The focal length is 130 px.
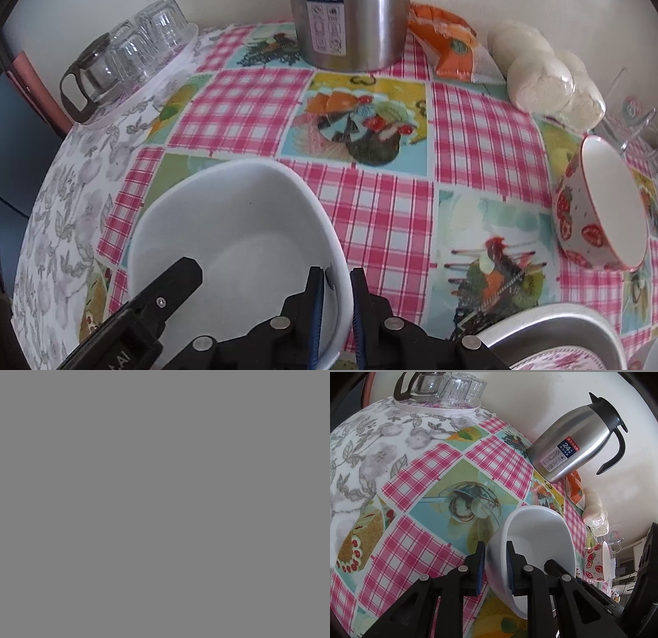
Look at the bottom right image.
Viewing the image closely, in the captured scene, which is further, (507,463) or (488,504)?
(507,463)

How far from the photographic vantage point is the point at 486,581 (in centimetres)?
13.0

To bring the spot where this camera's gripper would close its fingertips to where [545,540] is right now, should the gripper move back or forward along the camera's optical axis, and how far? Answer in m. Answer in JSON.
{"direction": "forward", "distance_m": 0.023}

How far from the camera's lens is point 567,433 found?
0.619 ft

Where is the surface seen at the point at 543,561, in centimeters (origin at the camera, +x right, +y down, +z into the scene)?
(6.8, 6.7, 15.6)

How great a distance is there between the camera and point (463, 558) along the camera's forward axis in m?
0.129

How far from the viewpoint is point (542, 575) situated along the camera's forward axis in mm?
69

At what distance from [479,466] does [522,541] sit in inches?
5.22

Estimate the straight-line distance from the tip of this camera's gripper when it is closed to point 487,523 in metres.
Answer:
0.037

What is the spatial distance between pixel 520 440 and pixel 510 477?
17.8cm

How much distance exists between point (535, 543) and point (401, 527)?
0.546ft

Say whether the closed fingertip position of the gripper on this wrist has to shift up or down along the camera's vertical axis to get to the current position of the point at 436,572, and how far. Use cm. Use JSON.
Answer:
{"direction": "down", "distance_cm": 2.7}

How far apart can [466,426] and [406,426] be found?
0.129 metres

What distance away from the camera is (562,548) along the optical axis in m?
0.138

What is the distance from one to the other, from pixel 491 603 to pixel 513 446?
1.027 feet

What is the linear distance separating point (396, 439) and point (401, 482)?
9.3 cm

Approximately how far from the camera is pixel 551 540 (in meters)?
0.148

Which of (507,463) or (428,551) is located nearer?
(428,551)

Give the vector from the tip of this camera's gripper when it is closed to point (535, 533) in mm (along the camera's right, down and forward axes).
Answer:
(56, -7, 26)

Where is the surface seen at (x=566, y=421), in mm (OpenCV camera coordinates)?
(156, -195, 182)

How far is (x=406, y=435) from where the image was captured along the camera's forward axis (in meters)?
0.145

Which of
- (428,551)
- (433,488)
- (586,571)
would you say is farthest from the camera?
(586,571)

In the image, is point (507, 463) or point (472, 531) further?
point (507, 463)

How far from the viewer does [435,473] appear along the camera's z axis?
0.489 ft

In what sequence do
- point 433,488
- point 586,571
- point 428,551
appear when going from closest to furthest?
point 428,551, point 433,488, point 586,571

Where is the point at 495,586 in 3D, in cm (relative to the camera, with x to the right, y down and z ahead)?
(0.2, 6.3, 9.4)

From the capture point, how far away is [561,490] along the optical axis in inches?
12.28
